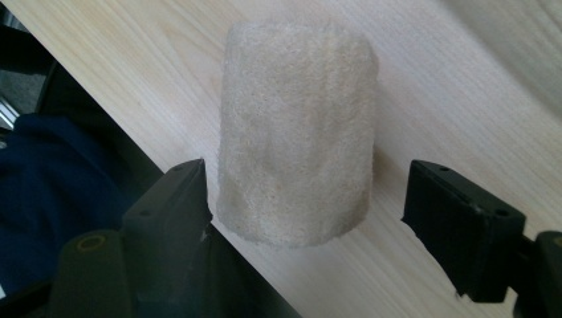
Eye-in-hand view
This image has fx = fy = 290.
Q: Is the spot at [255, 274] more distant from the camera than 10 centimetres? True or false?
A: True
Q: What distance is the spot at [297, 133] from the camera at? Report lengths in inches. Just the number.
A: 3.8
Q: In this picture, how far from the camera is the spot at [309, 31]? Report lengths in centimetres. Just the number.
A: 9.3
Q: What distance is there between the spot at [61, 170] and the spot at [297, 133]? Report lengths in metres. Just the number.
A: 0.268
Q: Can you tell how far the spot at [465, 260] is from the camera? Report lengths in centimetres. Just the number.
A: 7.1
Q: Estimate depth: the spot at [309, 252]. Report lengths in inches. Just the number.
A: 6.8
